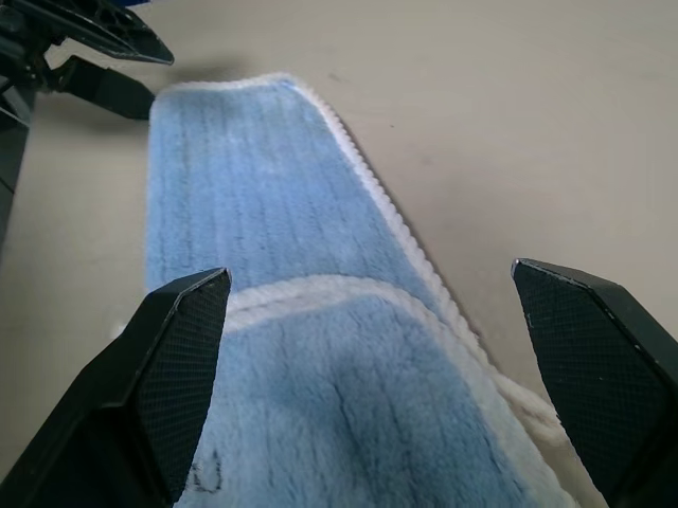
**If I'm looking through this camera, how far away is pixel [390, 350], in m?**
Close to 0.136 metres.

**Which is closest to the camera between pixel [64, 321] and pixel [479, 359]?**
Pretty sure it's pixel [479, 359].

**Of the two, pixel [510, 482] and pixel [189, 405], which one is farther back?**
I think pixel [510, 482].

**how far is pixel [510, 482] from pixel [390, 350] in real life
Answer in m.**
Straight line: 0.048 metres.

